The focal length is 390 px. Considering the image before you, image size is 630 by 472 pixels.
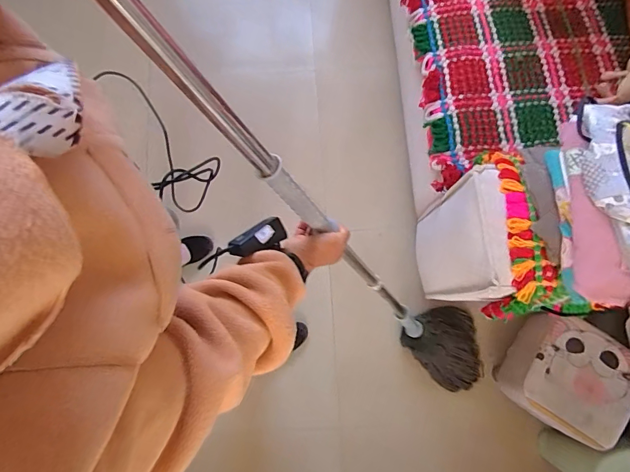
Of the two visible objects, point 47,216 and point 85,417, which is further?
point 85,417

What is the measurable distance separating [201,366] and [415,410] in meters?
1.395

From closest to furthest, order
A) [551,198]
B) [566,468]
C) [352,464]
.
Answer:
[551,198] < [566,468] < [352,464]

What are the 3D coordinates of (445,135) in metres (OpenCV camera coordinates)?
(0.315, -0.243, 0.945)

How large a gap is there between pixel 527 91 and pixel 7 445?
3.642 feet

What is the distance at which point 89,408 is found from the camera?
0.165m

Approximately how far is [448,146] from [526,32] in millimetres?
361

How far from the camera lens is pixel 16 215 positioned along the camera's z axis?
0.394 feet

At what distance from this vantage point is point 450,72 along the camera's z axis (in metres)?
0.972

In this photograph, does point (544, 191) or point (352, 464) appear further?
point (352, 464)

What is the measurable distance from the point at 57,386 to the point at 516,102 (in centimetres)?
105.5

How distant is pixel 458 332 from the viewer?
1138 mm

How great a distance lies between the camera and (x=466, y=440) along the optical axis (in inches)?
52.04

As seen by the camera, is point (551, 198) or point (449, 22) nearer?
point (551, 198)

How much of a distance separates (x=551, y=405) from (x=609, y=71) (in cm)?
81.7

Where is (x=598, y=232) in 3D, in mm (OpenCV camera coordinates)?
(446, -6, 618)

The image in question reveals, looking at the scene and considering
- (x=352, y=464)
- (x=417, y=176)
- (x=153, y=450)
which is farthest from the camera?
(x=352, y=464)

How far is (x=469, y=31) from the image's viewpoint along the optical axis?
0.986 m

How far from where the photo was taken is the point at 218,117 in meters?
0.342

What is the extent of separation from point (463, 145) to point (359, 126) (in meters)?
0.695

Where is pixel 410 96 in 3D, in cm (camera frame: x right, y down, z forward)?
(36.0, -52.7, 148.0)

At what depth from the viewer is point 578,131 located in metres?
0.682

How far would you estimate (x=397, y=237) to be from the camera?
4.433 feet
